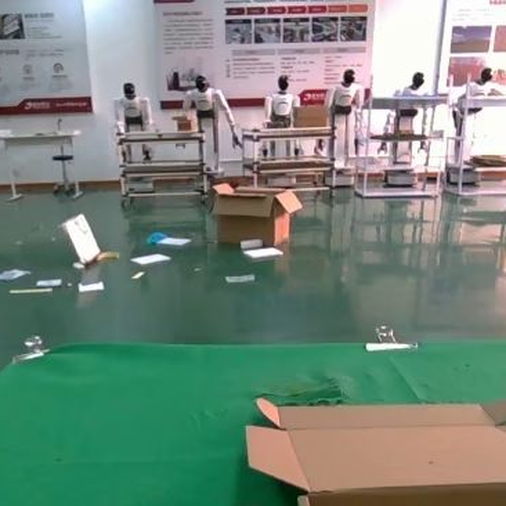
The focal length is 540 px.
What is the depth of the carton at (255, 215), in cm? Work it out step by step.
True size ~ 37.5 cm
Opposite edges: (253, 238), (258, 189)
Size in pixels = sqrt((258 - 253)**2 + (238 - 189)**2) = 49 px
Depth = focal length * true size / size in pixels = 540 * 37.5 / 49 = 413.3 cm
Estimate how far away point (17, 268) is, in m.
3.51
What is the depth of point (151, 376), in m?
0.73
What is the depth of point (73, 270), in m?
3.51
